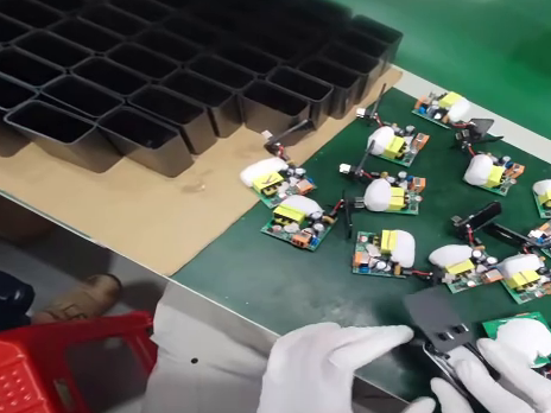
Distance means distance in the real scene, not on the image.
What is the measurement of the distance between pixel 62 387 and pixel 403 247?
56.2 cm

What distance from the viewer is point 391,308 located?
31.3cm

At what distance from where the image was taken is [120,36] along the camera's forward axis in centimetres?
38.5

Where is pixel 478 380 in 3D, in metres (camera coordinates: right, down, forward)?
(0.127, 0.146, 0.220)

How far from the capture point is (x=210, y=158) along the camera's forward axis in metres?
0.387

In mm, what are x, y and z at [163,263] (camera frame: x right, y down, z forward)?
(-84, 60, 338)

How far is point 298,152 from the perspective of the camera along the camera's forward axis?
15.49 inches

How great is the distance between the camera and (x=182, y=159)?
373 mm

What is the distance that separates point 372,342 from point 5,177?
13.56 inches

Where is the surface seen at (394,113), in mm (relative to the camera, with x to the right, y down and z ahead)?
(131, -134, 418)

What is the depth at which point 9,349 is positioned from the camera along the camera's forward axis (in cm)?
61.0

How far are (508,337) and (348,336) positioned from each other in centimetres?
13.5

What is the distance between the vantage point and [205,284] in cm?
32.9

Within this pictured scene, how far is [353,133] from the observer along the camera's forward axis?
0.404 meters

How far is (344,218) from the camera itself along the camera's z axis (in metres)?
0.348

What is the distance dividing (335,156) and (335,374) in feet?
0.834
